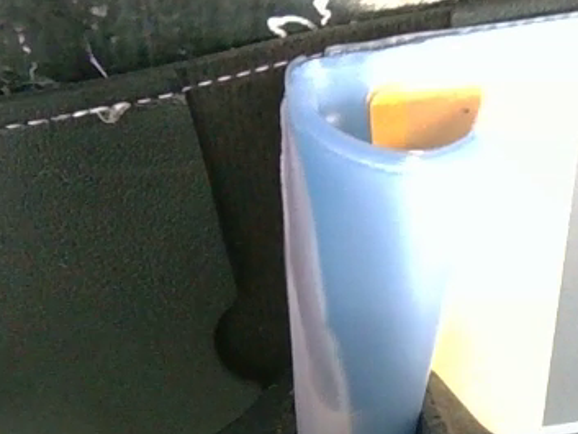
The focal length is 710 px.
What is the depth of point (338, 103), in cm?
11.4
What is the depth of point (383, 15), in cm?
11.1
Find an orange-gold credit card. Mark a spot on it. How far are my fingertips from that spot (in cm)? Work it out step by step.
Where the fingertips would meet: at (362, 383), depth: about 14.9 cm
Orange-gold credit card: at (424, 113), depth: about 11.6 cm
Ahead = object depth - fingertip depth = 11.6 - 14.9 = -3.3 cm
Right of the fingertips: about 1.1 cm
Down from the fingertips: about -4.8 cm
Total distance = sqrt(ahead^2 + right^2 + down^2) = sqrt((-3.3)^2 + 1.1^2 + (-4.8)^2) = 5.9 cm
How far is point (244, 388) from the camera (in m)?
0.152
